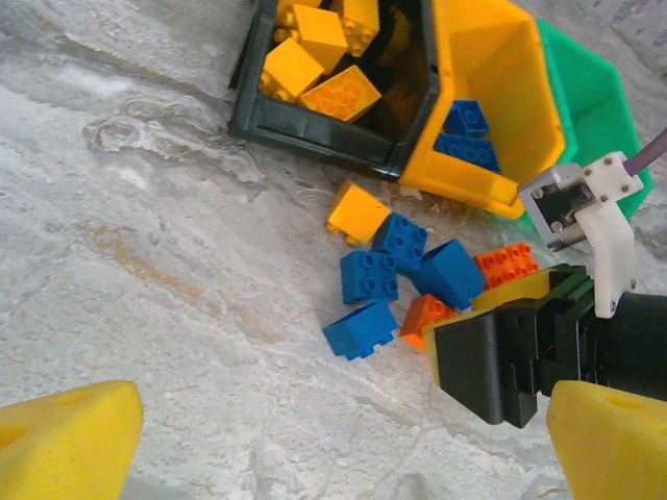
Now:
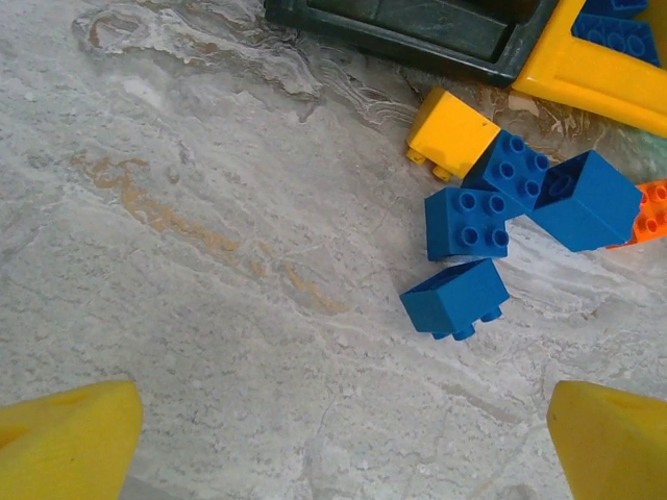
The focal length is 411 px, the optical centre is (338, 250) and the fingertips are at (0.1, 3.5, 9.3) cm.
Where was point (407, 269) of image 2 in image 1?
[327, 310]
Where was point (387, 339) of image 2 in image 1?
[312, 361]
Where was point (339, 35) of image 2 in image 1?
[278, 145]
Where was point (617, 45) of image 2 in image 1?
[470, 155]
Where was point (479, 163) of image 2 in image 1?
[377, 234]
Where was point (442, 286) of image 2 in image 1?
[350, 319]
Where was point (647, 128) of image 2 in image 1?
[494, 211]
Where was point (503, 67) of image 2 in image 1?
[391, 169]
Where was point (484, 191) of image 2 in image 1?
[380, 253]
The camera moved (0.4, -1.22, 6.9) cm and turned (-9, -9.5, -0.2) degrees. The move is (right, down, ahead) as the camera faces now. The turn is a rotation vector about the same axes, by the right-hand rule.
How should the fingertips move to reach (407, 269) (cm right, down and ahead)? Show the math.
Match in image 1: (327, 310)
Lens distortion: small
With the camera's turn undone = (327, 310) rotated by (9, 9.5, 0.2) degrees = (395, 245)
Parallax in y = 245 - 269 = -24 px
Pixels from centre = 245 - 250 = -5 px
Depth = (focal length · move down - pixels from centre · move ahead) / parallax = (411 · (-1.22) - (-5) · 6.9) / (-24) = (-501.42 - (-34.5)) / (-24) = -466.92 / (-24) = 19.5 cm
Right of the camera = (x - centre x) · depth / focal length = (407 - 338) · 19.5 / 411 = 3.3 cm
Down from the camera = (y - centre y) · depth / focal length = (269 - 250) · 19.5 / 411 = 0.9 cm
From the fingertips = (right, down, depth) - fingertips = (3.3, 0.9, 19.5) - (0.1, 3.5, 9.3) = (3.2, -2.6, 10.2) cm
Is that point where the fingertips would close? no
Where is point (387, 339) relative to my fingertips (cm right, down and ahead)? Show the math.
Match in image 1: (312, 361)
Lens distortion: small
With the camera's turn undone = (312, 361) rotated by (9, 9.5, 0.2) degrees = (380, 294)
Parallax in y = 294 - 339 = -45 px
Pixels from centre = 294 - 250 = 44 px
Depth = (focal length · move down - pixels from centre · move ahead) / parallax = (411 · (-1.22) - 44 · 6.9) / (-45) = (-501.42 - 303.6) / (-45) = -805.02 / (-45) = 17.9 cm
Right of the camera = (x - centre x) · depth / focal length = (387 - 338) · 17.9 / 411 = 2.1 cm
Down from the camera = (y - centre y) · depth / focal length = (339 - 250) · 17.9 / 411 = 3.9 cm
From the fingertips = (right, down, depth) - fingertips = (2.1, 3.9, 17.9) - (0.1, 3.5, 9.3) = (2.0, 0.4, 8.6) cm
Is that point where the fingertips would close? no
